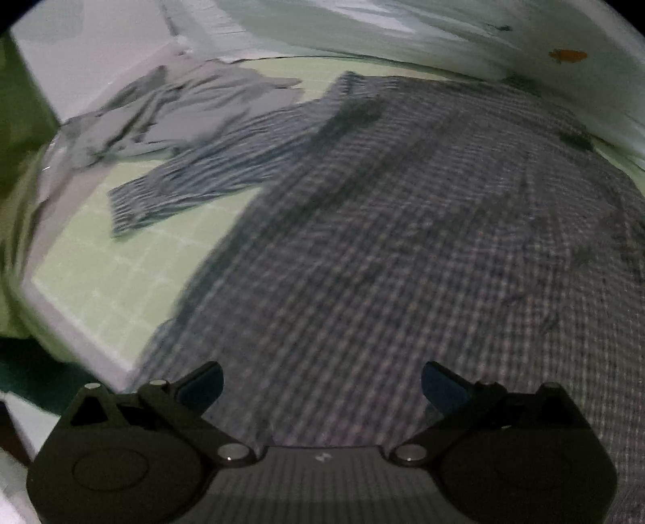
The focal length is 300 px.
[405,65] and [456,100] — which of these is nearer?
[456,100]

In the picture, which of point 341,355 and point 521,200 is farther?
point 521,200

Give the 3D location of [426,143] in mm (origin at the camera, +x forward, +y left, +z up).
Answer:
(313, -123, 182)

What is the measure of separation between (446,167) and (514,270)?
140 mm

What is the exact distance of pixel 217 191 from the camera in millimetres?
299

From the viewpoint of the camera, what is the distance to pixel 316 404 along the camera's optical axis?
196 mm

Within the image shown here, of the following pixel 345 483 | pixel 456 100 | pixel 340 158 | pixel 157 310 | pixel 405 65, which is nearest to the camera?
pixel 345 483

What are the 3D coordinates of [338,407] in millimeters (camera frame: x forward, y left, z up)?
(194, -10, -74)

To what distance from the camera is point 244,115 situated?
367mm

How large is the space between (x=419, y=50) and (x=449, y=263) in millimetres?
466

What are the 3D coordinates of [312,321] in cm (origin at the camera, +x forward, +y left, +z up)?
(22.3, 0.8, -1.9)

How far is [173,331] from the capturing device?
0.730 ft

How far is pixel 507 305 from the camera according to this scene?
0.215 metres

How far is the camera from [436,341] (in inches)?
8.23

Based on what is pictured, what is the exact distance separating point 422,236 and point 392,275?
0.160 feet

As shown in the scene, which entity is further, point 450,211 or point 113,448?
point 450,211

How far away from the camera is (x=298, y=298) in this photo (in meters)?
0.233

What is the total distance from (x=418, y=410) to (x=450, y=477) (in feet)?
0.487

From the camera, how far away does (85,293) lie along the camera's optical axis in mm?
261

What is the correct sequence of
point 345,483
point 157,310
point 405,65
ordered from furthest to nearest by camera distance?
point 405,65 → point 157,310 → point 345,483

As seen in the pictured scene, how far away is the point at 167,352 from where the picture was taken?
0.216 metres

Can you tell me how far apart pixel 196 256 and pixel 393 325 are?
0.184 metres

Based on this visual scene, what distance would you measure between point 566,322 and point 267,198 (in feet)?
0.995
